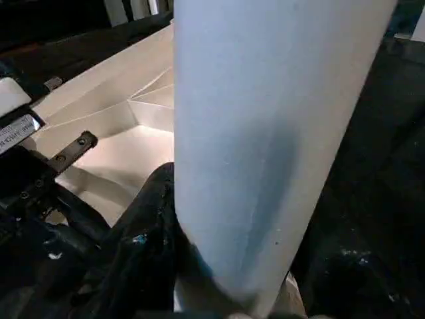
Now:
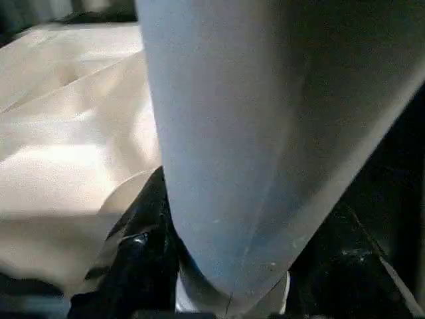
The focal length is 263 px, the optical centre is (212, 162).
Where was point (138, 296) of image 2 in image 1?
on the gripper
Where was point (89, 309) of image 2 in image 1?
on the gripper
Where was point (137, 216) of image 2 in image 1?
on the gripper
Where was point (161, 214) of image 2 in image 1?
on the gripper
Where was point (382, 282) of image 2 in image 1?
on the gripper
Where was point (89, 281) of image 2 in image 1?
on the gripper
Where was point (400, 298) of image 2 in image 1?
on the gripper
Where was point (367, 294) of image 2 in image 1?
on the gripper
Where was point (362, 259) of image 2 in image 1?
on the gripper
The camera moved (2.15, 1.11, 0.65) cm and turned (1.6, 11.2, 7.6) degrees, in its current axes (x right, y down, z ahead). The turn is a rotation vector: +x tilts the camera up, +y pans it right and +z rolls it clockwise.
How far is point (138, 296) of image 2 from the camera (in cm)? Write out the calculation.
Match in image 1: it moves with the camera, so can't triangulate
Depth ≈ 6.1 cm
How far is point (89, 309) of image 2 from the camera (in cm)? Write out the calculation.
Match in image 1: it moves with the camera, so can't triangulate
Depth ≈ 5.2 cm
